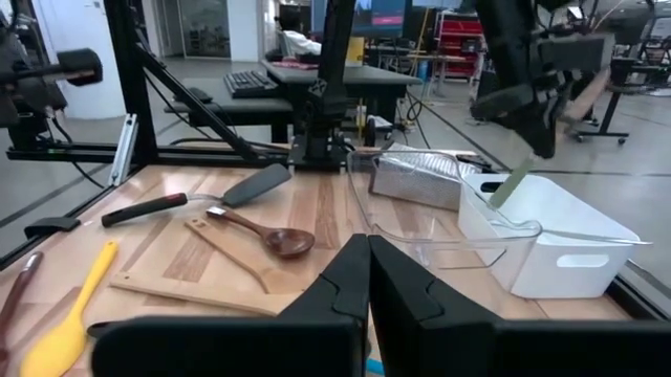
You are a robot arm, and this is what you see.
Range to the spot at (585, 316)? No need to be exact.
15 in

Looking at this photo, what's the depth of the spot at (603, 156)? No need to be exact.
147 in

What's the front-to-back distance from the spot at (510, 48) to the spot at (650, 218), relative to the camera? No need to be exact.
83 in

Calculate the distance from the spot at (61, 298) to the spot at (603, 156). No need to be exact.
185 in

Depth-wise, which is further back, the spot at (37, 264) or the spot at (255, 128)?
the spot at (255, 128)

What distance is the spot at (61, 298) from the camera at? No need to be exact.
14 in

How far is the spot at (510, 48) away from the spot at (585, 316)? No need to be exact.
12 in

